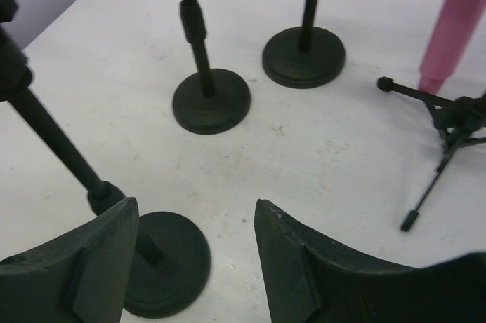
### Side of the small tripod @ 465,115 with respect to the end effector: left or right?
right

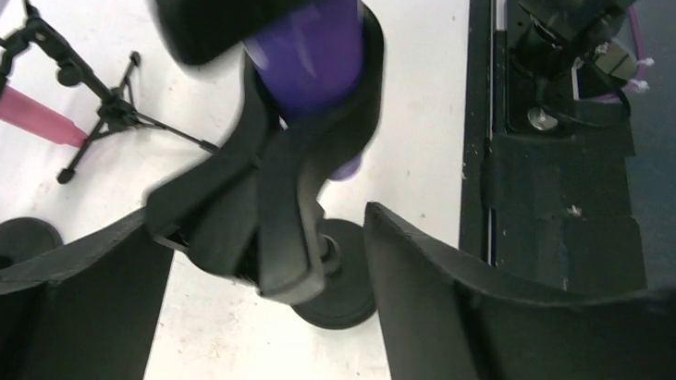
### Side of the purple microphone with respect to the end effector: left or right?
right

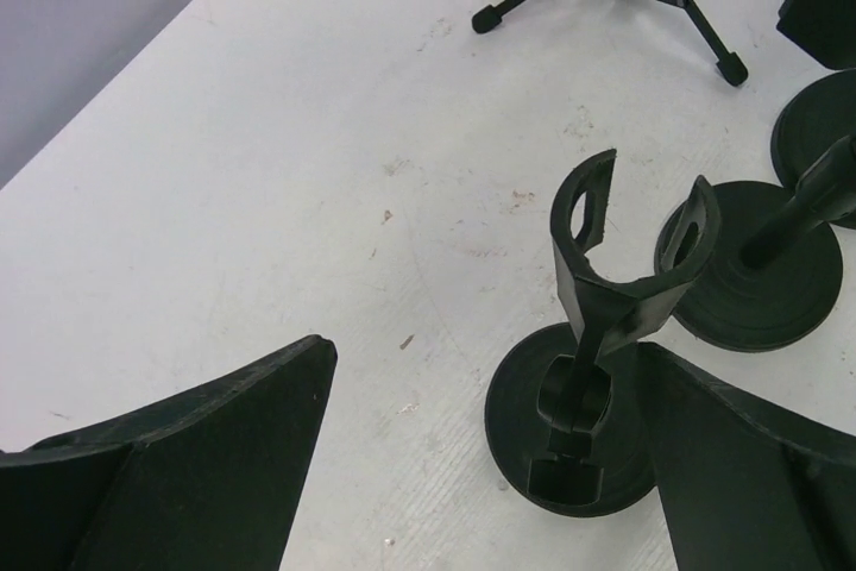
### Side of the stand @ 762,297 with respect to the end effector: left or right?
right

